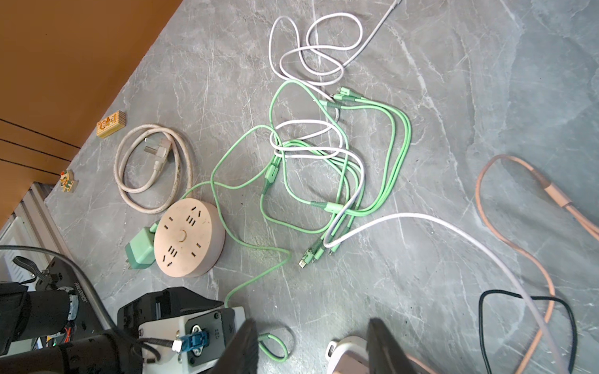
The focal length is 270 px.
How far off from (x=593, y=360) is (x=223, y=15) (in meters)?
0.654

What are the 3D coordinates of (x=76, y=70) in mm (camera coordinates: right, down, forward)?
(-449, -220, 555)

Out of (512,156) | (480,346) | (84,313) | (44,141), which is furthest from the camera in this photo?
(44,141)

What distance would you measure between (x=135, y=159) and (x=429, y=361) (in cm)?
53.0

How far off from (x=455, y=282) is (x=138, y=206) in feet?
1.541

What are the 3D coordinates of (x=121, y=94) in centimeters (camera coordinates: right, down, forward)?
(-37.1, -18.2, 57.2)

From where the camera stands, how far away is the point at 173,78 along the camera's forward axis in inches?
20.35

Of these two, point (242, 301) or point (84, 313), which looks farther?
point (84, 313)

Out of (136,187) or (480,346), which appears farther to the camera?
(136,187)

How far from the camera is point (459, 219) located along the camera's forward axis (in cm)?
27.4

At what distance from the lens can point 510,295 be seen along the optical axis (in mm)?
221

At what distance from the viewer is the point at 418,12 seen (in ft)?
1.152

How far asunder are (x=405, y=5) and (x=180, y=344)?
17.85 inches

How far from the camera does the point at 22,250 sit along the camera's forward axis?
558 mm

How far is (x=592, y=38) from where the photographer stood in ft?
0.867

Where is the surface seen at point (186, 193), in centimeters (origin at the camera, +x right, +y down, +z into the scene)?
(-17.3, 0.8, 42.0)

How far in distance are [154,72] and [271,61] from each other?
0.287m

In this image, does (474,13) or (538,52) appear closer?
(538,52)

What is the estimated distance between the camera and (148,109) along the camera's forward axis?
52.2 centimetres

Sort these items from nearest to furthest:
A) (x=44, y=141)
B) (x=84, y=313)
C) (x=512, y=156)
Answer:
(x=512, y=156) < (x=84, y=313) < (x=44, y=141)

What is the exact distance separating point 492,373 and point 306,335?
18.0cm

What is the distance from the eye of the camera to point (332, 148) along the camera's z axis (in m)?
0.341

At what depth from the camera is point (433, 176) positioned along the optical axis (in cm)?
29.4
